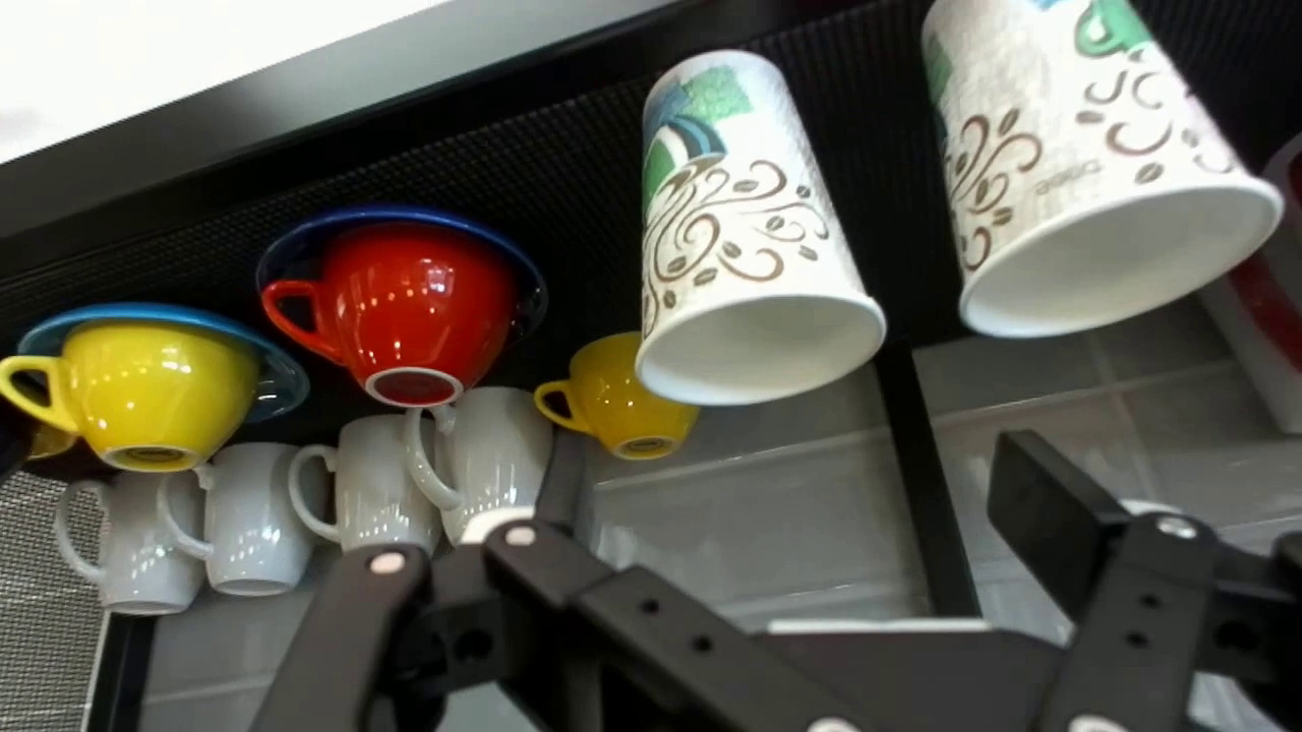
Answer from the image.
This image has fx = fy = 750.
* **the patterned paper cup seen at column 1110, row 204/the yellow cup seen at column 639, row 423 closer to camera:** the patterned paper cup
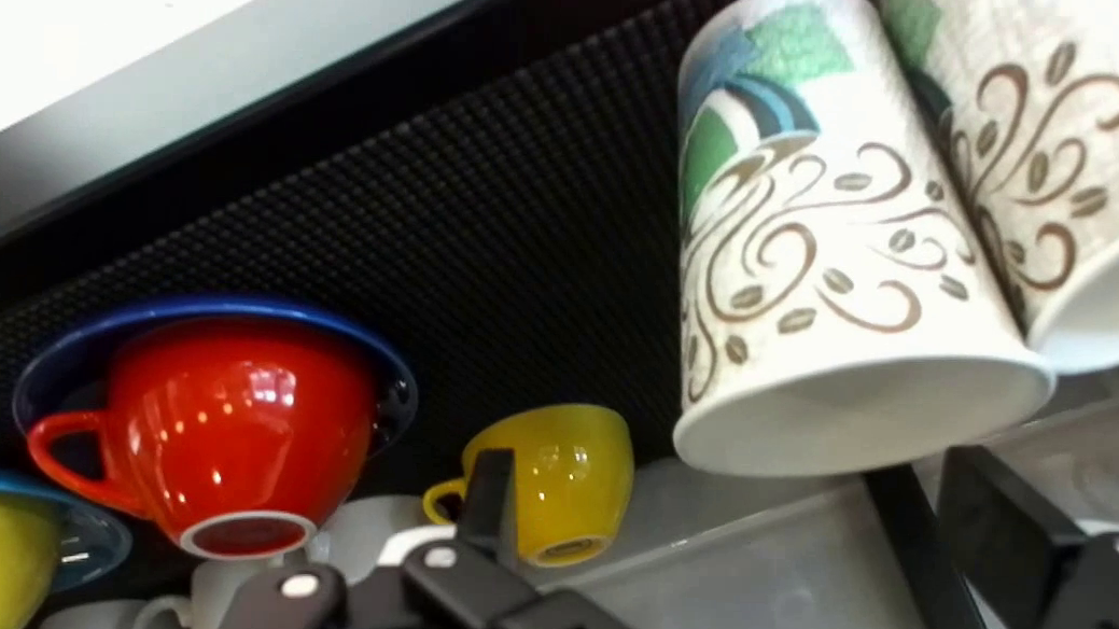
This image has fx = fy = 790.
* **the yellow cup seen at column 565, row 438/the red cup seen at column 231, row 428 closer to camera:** the red cup
